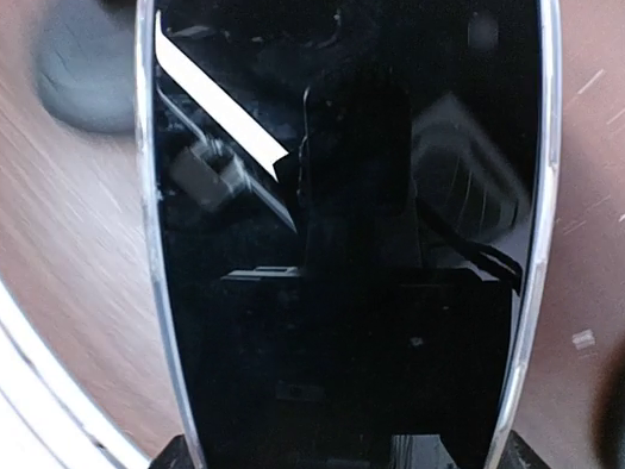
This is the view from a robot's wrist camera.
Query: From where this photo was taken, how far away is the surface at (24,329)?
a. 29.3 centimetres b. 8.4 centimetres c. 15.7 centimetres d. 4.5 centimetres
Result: c
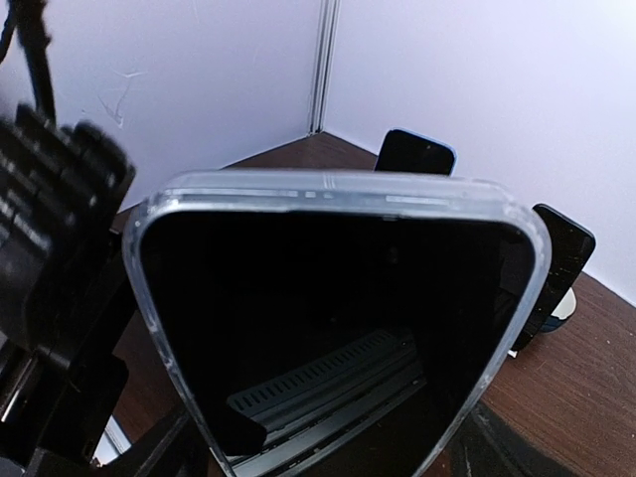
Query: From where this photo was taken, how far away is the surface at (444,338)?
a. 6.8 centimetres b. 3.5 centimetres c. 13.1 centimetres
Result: a
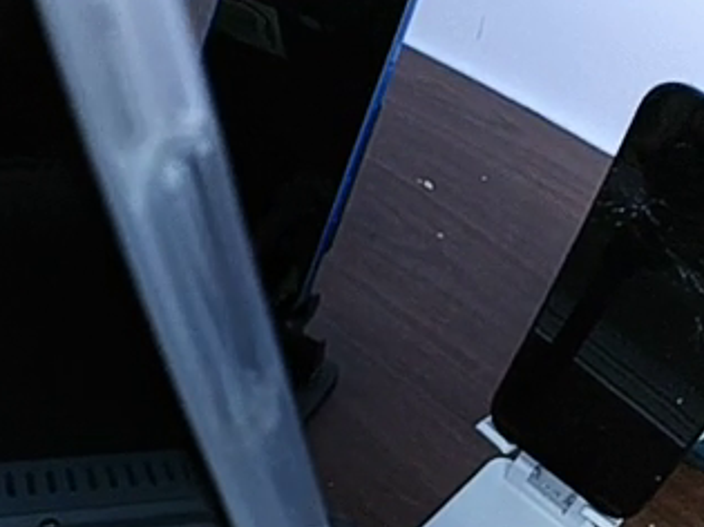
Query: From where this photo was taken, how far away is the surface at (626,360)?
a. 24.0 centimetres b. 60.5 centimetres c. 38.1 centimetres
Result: a
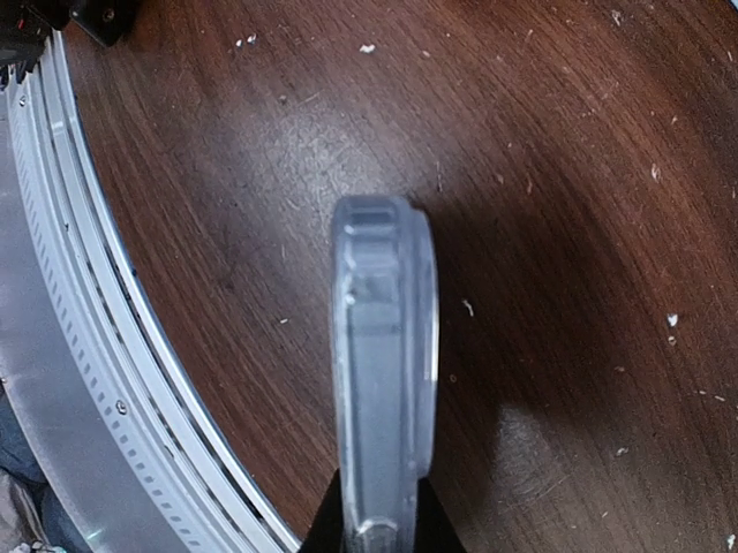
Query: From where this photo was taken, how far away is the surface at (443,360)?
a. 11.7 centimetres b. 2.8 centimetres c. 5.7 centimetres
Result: a
